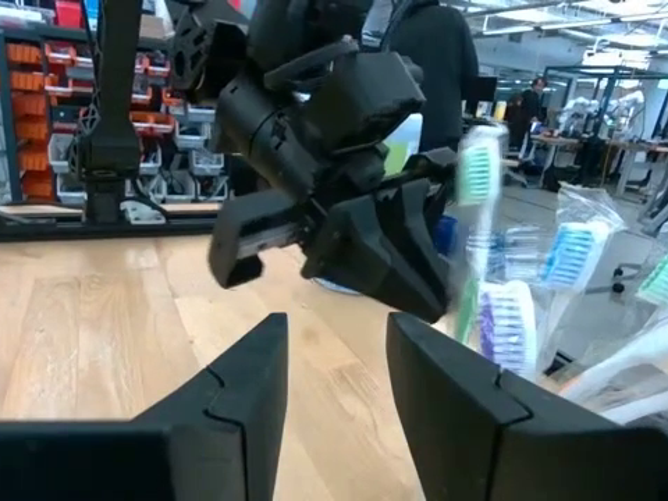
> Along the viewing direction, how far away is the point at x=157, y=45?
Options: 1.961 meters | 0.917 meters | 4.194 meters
1.961 meters
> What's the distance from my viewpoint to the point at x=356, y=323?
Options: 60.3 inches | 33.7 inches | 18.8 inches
18.8 inches
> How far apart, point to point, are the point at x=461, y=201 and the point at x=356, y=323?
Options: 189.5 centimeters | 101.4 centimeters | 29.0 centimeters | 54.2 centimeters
29.0 centimeters
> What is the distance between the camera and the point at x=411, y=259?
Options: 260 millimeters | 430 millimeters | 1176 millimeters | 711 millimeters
260 millimeters
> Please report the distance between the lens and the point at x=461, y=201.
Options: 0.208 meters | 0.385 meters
0.208 meters
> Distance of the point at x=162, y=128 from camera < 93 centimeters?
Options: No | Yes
No
